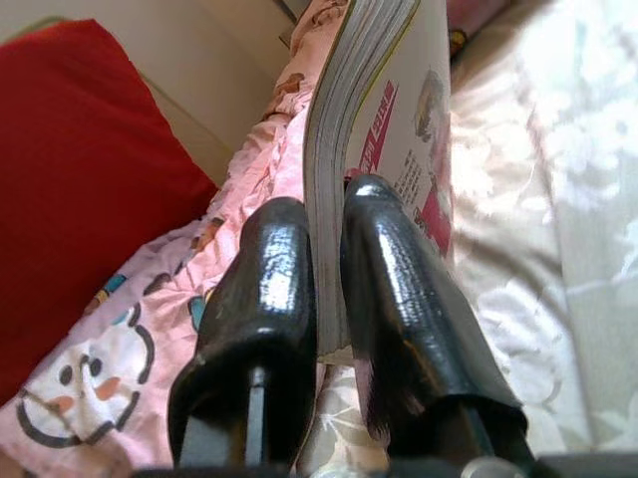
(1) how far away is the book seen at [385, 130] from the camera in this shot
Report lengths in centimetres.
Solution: Maybe 10.7 cm.
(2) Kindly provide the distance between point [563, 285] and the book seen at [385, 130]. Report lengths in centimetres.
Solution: Straight line: 18.7 cm.
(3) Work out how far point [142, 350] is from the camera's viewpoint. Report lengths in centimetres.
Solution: Roughly 45.0 cm from the viewpoint.
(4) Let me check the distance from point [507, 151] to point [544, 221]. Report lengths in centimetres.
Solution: roughly 9.0 cm
